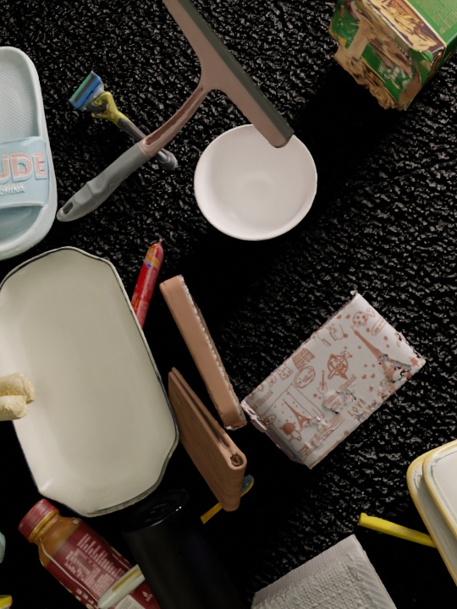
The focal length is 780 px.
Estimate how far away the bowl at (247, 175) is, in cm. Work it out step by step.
Edges: (193, 182), (317, 182)
True size parallel to the image plane ≈ 12.4 cm
Apparent size = 317 - 193 = 124 px
Depth = focal length * true size / apparent size = 780 * 12.4 / 124 = 78.0 cm
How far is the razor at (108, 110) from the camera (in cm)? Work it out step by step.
Edges: (84, 79), (173, 170)
True size parallel to the image plane ≈ 13.7 cm
Apparent size = sqrt((173 - 84)^2 + (170 - 79)^2) = 127 px
Depth = focal length * true size / apparent size = 780 * 13.7 / 127 = 84.1 cm
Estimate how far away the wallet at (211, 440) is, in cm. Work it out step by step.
Edges: (168, 380), (241, 495)
True size parallel to the image plane ≈ 12.6 cm
Apparent size = sqrt((241 - 168)^2 + (495 - 380)^2) = 136 px
Depth = focal length * true size / apparent size = 780 * 12.6 / 136 = 72.3 cm
